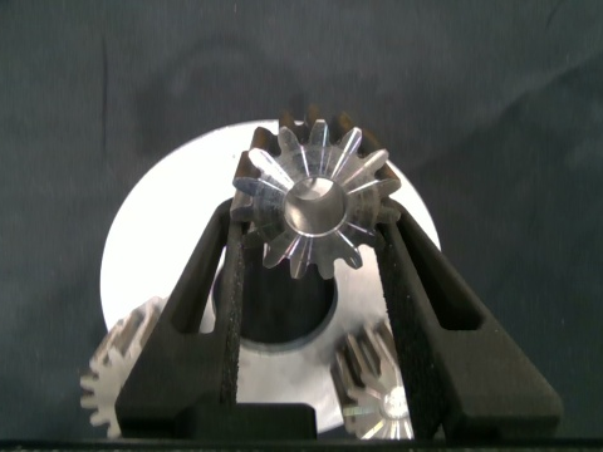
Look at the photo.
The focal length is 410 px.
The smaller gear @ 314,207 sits 0.100 m from the camera.
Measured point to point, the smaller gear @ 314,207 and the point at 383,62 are 0.080 m apart.
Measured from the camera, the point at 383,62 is 0.152 m away.
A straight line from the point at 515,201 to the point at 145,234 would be 0.148 m long.
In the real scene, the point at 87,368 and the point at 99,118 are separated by 0.107 m, point to point.
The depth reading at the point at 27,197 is 0.150 m.
